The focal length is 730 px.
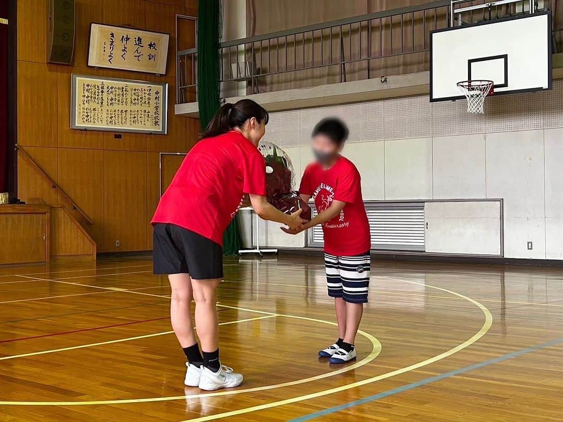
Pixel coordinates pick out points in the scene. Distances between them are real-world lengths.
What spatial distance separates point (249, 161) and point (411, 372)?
4.37 ft

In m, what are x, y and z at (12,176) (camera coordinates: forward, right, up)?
(12.13, -4.48, 0.58)

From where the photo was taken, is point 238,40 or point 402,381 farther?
point 238,40

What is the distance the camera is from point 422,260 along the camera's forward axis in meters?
11.6

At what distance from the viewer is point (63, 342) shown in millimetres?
4610

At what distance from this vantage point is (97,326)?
17.3 feet

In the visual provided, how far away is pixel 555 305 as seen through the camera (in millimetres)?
6085

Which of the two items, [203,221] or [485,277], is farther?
[485,277]

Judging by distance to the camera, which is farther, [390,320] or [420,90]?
[420,90]

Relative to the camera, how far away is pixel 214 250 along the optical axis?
3.28 metres

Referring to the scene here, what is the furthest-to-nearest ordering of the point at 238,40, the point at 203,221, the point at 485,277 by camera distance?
the point at 238,40
the point at 485,277
the point at 203,221

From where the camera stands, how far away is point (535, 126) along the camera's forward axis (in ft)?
34.1

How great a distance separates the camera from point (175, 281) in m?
3.39

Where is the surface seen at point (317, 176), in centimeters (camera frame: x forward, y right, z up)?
(404, 20, 19)

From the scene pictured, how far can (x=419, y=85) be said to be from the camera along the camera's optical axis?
10546 mm

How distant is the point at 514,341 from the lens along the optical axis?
444 cm

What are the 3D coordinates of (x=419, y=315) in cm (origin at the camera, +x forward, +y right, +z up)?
(555, 105, -80)

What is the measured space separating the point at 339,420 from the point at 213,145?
136cm

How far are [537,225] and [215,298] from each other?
8077 mm

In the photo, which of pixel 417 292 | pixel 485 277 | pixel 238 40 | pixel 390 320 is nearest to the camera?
pixel 390 320

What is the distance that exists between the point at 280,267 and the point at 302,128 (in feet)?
11.3

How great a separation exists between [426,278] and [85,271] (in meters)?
4.71

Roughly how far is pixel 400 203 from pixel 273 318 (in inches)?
264
